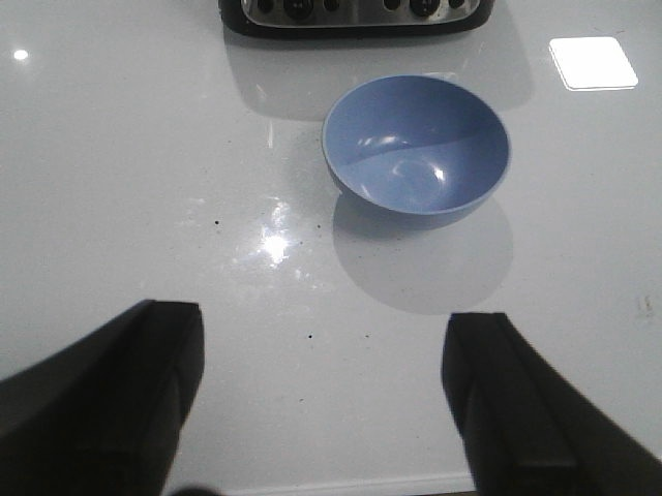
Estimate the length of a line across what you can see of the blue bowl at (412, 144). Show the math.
Actual size ~ 13.5 cm
Opposite edges: (327, 116), (504, 175)
Size in the image = sqrt((504 - 327)**2 + (175 - 116)**2) = 187 px
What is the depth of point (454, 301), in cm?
35.7
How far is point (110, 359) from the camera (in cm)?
8.6
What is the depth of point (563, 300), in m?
0.357
